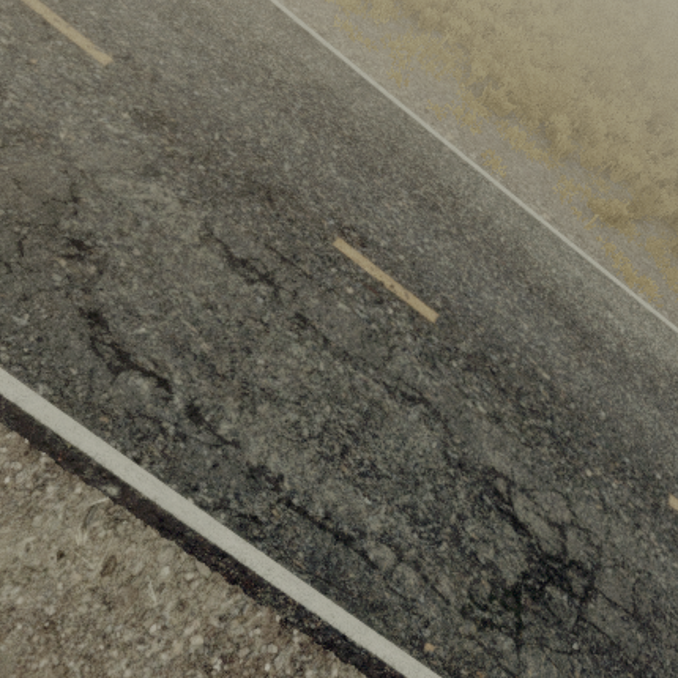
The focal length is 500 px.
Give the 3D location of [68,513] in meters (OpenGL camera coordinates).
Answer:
(-2.26, -1.46, -4.20)

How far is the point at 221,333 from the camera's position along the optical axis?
5275mm

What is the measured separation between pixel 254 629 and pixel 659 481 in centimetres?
580

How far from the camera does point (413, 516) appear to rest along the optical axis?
522 cm

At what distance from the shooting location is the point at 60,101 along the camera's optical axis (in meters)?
5.75

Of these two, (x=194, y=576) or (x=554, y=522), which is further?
(x=554, y=522)

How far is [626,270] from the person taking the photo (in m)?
9.33

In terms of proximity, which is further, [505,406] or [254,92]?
[254,92]

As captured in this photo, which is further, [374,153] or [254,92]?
[374,153]

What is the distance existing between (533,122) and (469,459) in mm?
7968

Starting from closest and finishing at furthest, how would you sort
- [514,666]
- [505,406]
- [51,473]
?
[51,473]
[514,666]
[505,406]

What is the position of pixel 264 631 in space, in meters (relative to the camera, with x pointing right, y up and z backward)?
(-0.65, -2.57, -4.35)

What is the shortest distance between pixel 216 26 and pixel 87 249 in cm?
444

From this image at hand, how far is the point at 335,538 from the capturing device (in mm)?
4815

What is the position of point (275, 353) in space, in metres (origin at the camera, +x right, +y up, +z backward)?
(-0.68, -0.17, -5.41)

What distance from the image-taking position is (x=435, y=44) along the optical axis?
10.2m

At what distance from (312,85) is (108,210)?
13.3 ft

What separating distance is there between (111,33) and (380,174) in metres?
3.89

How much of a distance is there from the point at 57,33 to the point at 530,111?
27.8 ft

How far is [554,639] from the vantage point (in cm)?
522

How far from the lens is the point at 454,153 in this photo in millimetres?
8690

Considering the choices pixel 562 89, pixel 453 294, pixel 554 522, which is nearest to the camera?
pixel 554 522

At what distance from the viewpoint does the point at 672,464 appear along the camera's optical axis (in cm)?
716
